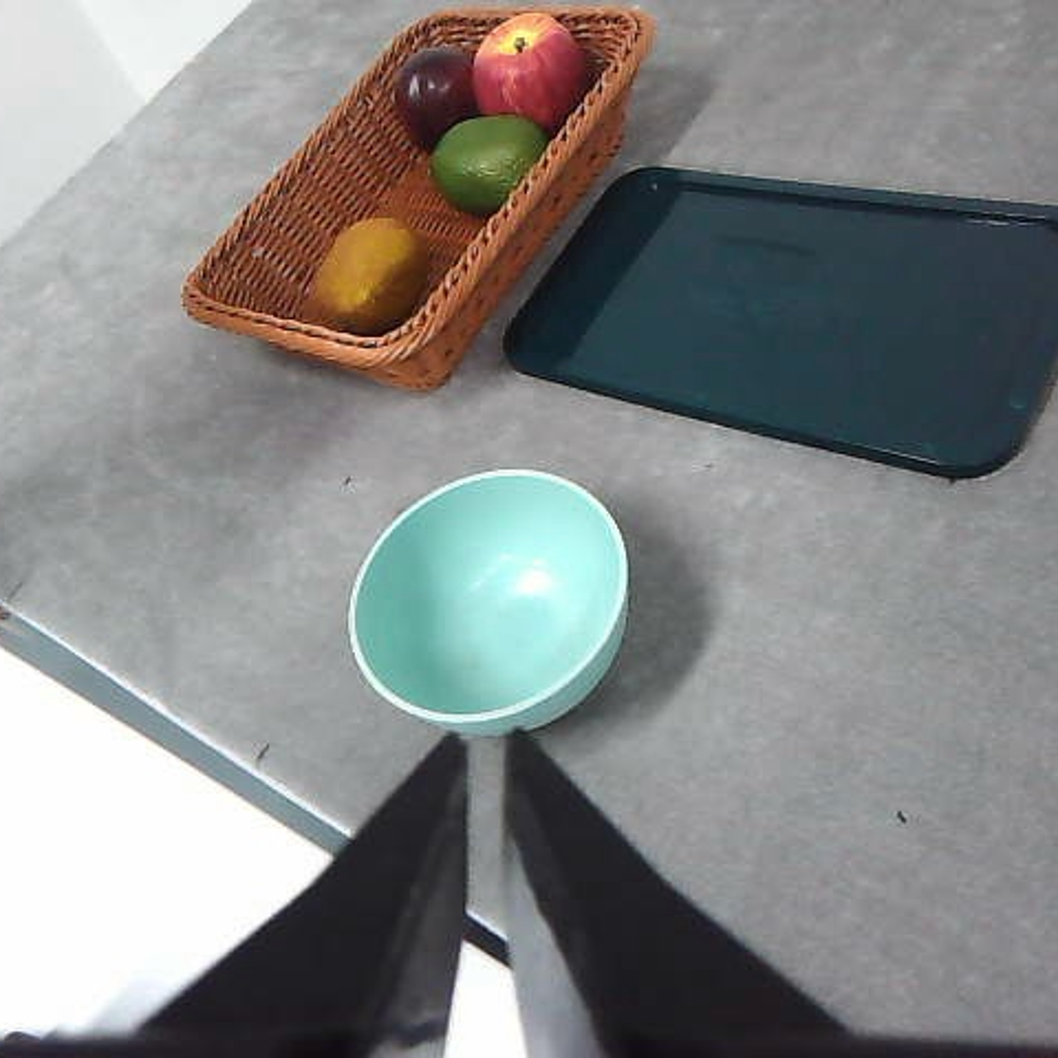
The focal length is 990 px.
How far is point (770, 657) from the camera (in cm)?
40.7
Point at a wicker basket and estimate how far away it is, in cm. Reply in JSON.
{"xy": [289, 241], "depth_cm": 63.3}
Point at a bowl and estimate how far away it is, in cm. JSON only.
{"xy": [490, 596], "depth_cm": 46.7}
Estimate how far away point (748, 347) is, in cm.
49.9
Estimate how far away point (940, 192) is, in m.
0.52
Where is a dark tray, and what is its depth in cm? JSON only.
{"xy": [814, 311], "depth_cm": 49.8}
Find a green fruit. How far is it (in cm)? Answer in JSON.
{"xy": [486, 162], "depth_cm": 57.5}
